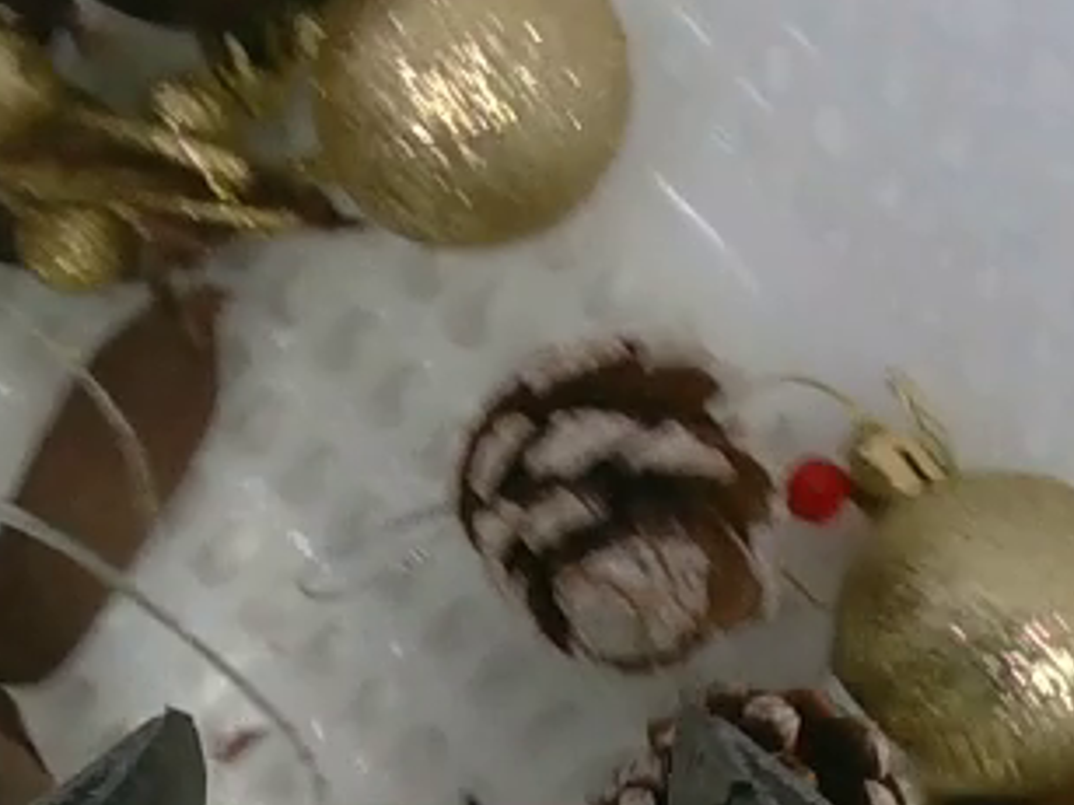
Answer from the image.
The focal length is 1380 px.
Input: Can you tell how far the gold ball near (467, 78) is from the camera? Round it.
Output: 6 inches
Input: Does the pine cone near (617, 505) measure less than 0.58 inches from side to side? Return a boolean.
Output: False
